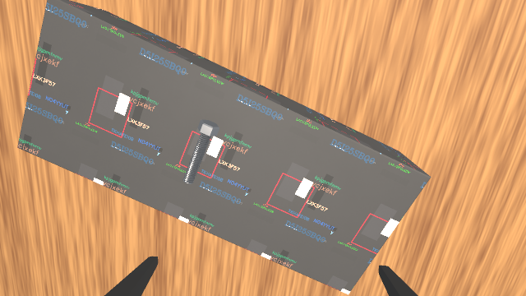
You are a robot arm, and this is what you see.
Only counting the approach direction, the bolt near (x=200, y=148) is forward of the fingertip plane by 0.9 inches.
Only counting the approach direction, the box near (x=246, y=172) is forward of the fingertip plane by 1.2 inches.
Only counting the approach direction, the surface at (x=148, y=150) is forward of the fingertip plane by 1.3 inches.
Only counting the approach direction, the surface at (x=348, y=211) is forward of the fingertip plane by 1.1 inches.
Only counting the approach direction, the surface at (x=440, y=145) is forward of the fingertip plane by 2.9 inches.
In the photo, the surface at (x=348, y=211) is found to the right of the gripper.
